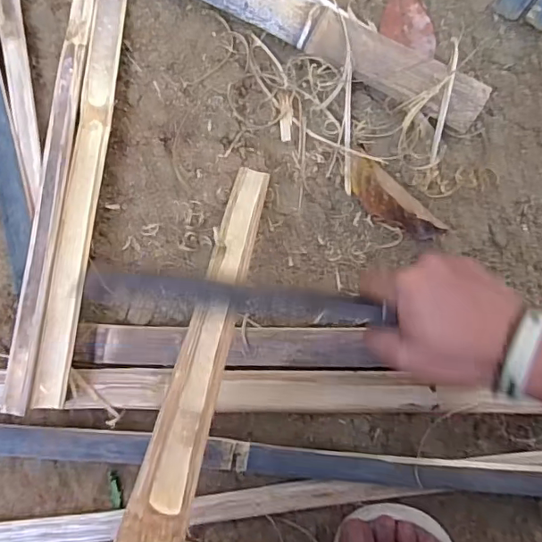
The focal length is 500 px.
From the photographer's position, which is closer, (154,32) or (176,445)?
(176,445)

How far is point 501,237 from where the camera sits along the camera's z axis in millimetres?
493

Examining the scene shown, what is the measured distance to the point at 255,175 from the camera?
47.5 centimetres

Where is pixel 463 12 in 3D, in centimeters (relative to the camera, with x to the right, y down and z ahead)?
(20.0, -26.9, 49.0)

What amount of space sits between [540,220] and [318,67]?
10.36 inches

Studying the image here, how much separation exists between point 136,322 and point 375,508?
272 millimetres

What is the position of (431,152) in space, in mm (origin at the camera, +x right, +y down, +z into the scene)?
(155, -118, 478)

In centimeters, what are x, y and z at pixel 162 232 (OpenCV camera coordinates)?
(-10.8, -4.1, 48.8)

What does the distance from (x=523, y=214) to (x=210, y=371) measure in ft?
1.159

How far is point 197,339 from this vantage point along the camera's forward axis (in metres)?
0.339

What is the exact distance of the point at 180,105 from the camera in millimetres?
480

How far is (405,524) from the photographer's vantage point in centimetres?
47.2

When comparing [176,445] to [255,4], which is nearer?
[176,445]

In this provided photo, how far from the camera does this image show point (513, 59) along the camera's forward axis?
0.490 m

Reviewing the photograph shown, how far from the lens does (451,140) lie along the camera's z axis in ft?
1.603

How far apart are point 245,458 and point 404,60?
15.47 inches

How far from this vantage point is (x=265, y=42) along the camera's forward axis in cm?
48.2

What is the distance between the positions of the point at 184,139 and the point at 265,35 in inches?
5.41

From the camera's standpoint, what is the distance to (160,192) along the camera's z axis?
483mm

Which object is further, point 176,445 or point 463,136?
point 463,136

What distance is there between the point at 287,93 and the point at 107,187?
201 millimetres
